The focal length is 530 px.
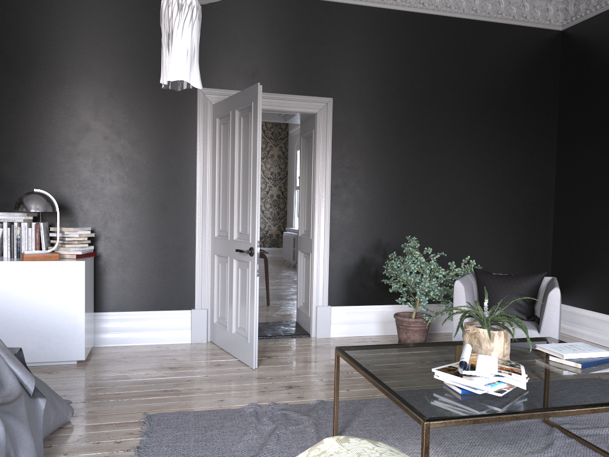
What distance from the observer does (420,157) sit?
5.83 metres

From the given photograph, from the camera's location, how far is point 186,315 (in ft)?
17.3

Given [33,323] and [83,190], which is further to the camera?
[83,190]

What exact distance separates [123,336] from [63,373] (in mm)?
925

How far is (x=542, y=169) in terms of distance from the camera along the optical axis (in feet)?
20.4

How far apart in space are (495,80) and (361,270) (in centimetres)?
267

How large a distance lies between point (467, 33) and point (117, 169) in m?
4.05

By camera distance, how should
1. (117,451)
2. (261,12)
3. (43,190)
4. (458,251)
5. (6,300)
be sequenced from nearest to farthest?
(117,451) < (6,300) < (43,190) < (261,12) < (458,251)

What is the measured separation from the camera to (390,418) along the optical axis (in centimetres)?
342

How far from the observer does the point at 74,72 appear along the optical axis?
4904 millimetres

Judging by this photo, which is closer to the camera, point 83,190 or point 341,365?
point 341,365

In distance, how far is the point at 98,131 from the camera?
499cm

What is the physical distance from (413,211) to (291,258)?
22.9 feet

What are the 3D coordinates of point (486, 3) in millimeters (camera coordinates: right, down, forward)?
(2023, -2624, 5872)

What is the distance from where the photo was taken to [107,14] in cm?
495

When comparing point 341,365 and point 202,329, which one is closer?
point 341,365

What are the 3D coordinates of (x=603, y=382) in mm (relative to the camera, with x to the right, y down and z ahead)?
(1392, 669, 2452)

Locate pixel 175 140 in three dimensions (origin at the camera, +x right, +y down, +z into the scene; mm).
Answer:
(-1262, -969, 5167)

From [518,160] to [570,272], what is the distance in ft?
4.66

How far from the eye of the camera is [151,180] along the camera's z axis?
16.8 feet

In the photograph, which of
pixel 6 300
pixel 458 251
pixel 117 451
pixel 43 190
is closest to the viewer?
pixel 117 451

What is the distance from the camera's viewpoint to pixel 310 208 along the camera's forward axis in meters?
5.89

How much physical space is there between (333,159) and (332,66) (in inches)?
38.0
